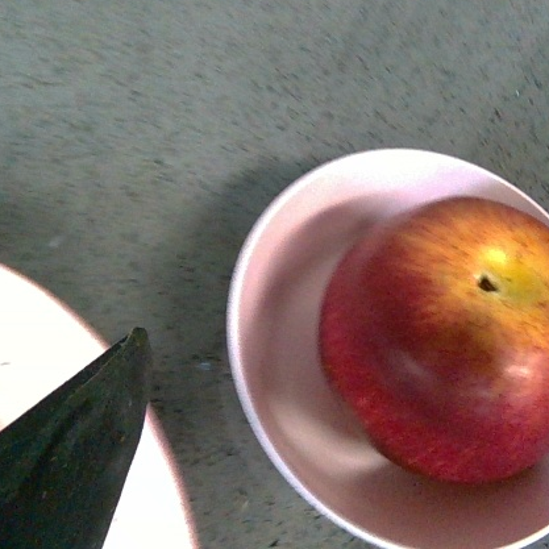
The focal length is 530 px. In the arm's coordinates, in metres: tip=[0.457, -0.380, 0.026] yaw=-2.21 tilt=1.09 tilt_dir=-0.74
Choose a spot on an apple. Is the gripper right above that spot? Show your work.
Apple: at (456, 339)
Spot straight below the gripper: (287, 434)
Gap right in the image ≈ 0.029 m
Gap up in the image ≈ 0.010 m
Image right, in the arm's axes = (cos(yaw), sin(yaw)) = (cos(-2.21), sin(-2.21)) = (-0.597, -0.803)
Image up, in the arm's axes = (-sin(yaw), cos(yaw)) = (0.803, -0.597)
Move = gap right × image right + gap up × image up = 0.029 × (-0.597, -0.803) + 0.010 × (0.803, -0.597) = (-0.009, -0.029) m
Target = tip + move = (0.457, -0.380) + (-0.009, -0.029) = (0.448, -0.409) m
Distance to move = √((-0.009)² + (-0.029)²) = 0.030 m
Lined up (within 0.02 m)? 0.030 ≥ 0.02, so no
